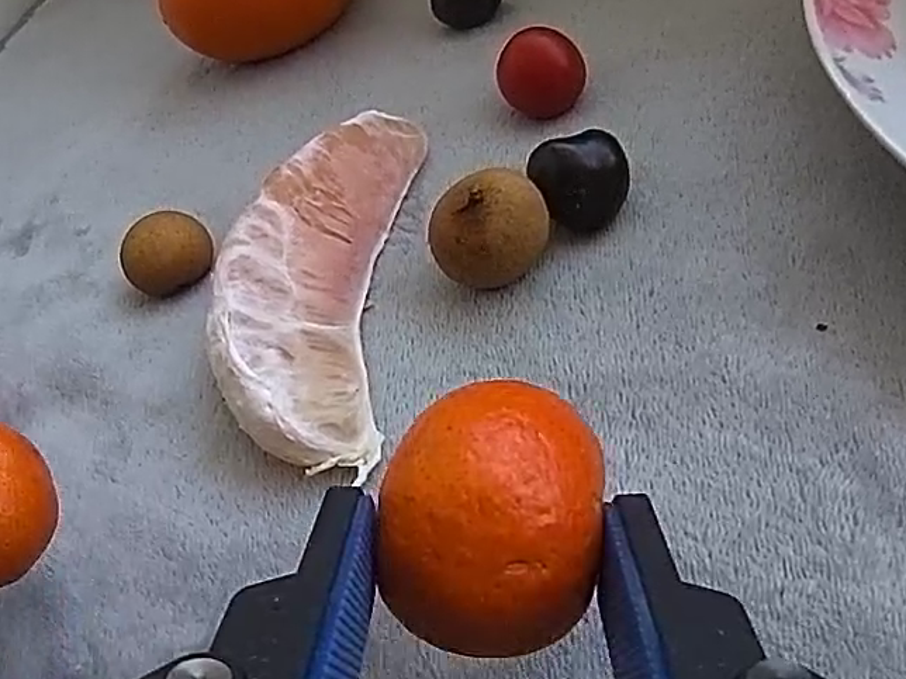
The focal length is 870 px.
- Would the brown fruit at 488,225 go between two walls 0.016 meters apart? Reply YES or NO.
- NO.
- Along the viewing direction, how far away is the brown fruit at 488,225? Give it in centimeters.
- Estimated at 19.4 centimeters.
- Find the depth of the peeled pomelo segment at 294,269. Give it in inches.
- Maybe 8.3 inches.
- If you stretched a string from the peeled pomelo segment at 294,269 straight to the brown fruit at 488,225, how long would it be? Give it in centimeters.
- Just about 5.2 centimeters.
